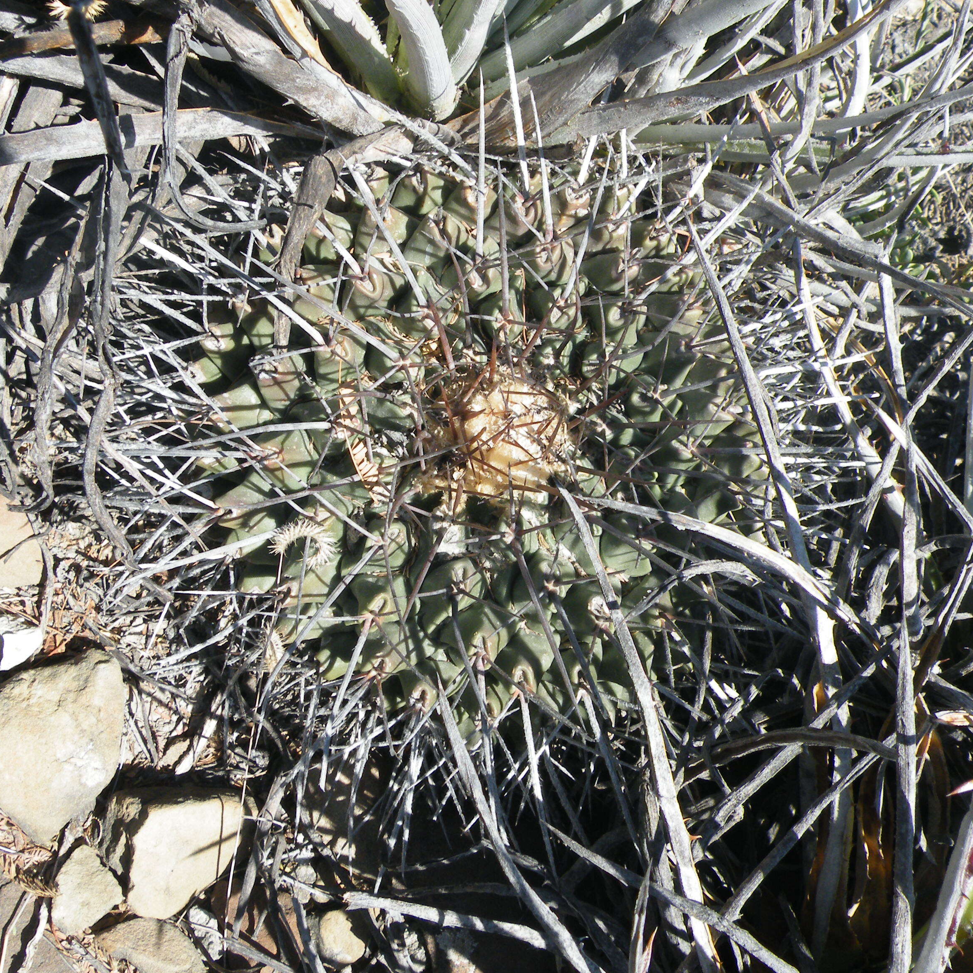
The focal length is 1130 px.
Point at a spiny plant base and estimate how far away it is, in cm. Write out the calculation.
Pixel: (480, 440)
Opposite edges: (420, 705), (544, 175)
Size in the image = √((544 - 420)² + (705 - 175)²) = 544 px
Physical size ≈ 16.7 cm
Distance = focal length × physical size / size in the image = 1130 × 16.7 / 544 = 34.7 cm
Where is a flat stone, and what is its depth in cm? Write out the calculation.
Pixel: (49, 741)
Opposite edges: (8, 815), (101, 651)
Size in the image = √((101 - 8)² + (815 - 651)²) = 189 px
Physical size ≈ 6.5 cm
Distance = focal length × physical size / size in the image = 1130 × 6.5 / 189 = 38.9 cm
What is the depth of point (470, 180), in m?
0.35
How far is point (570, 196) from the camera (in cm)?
34.8
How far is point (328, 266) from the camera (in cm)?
34.0
